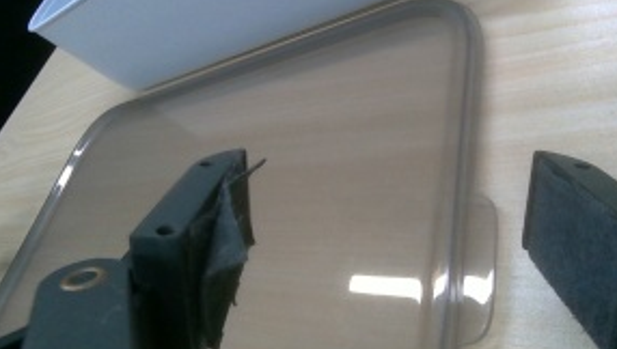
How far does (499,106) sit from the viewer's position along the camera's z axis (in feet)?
0.53

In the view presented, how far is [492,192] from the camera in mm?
147

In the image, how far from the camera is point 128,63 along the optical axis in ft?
1.05

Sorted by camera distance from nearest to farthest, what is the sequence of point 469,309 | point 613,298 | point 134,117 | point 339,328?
point 613,298 < point 469,309 < point 339,328 < point 134,117

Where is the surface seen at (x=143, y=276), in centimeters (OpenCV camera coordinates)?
(-2.4, 1.5, 7.1)

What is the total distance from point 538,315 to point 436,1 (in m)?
0.14

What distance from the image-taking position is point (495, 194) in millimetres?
146

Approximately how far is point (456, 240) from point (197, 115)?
0.629ft

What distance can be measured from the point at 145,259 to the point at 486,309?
100mm

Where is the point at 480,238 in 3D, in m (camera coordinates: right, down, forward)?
(0.053, 0.020, 0.143)

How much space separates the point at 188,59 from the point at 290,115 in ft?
0.37

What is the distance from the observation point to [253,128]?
24.7cm

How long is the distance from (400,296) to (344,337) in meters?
0.02

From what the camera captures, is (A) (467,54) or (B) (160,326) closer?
(B) (160,326)

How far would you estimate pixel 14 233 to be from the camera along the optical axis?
0.37 metres

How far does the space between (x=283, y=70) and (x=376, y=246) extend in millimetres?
128

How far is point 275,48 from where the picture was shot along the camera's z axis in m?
0.27

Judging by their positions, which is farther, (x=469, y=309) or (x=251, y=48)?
(x=251, y=48)

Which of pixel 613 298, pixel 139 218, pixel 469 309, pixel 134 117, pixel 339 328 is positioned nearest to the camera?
pixel 613 298

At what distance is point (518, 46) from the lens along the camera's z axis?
6.54 inches

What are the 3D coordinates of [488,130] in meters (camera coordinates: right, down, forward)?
(0.063, -0.015, 0.158)

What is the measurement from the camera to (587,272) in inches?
2.91

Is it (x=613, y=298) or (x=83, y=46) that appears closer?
(x=613, y=298)
